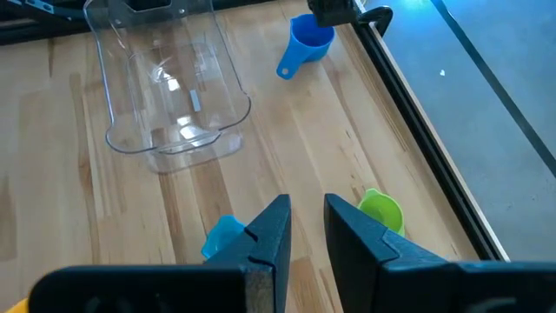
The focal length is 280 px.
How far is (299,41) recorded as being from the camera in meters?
0.50

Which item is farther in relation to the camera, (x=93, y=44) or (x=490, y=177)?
(x=490, y=177)

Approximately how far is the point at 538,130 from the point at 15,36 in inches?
89.29

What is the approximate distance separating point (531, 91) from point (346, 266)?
230.7 centimetres

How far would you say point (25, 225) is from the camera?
1.199 feet

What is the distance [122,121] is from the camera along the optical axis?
434 millimetres

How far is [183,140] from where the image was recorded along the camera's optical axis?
1.410 ft

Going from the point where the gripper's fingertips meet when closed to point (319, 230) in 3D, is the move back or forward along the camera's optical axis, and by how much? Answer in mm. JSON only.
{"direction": "forward", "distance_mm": 294}

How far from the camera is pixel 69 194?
0.39 meters

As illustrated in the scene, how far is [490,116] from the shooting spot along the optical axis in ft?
5.37

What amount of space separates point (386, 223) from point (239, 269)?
16.17 inches

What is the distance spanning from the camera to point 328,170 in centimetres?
43.8

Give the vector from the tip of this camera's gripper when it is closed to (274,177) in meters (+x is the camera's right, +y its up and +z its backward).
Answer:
(-0.025, -0.012, -0.317)

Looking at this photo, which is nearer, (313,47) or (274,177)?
(274,177)

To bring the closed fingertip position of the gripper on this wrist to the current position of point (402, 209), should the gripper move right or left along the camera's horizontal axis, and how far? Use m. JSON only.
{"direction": "right", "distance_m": 0.170}

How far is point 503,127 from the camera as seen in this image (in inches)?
63.67

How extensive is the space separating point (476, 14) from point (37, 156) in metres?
2.53

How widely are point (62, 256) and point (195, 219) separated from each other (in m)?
0.17

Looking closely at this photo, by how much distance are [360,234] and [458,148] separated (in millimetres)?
1735

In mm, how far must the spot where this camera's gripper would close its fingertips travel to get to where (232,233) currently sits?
282

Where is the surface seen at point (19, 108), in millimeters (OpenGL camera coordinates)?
(-402, 75, -424)

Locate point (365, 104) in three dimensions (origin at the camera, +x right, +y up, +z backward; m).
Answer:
(0.143, 0.092, -0.491)

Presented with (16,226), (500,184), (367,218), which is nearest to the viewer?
(367,218)

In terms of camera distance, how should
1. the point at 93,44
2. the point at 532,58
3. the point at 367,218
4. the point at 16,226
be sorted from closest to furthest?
the point at 367,218
the point at 16,226
the point at 93,44
the point at 532,58

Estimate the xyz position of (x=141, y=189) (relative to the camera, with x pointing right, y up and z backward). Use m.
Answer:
(-0.203, -0.045, -0.399)

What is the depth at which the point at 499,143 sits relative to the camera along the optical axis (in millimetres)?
1573
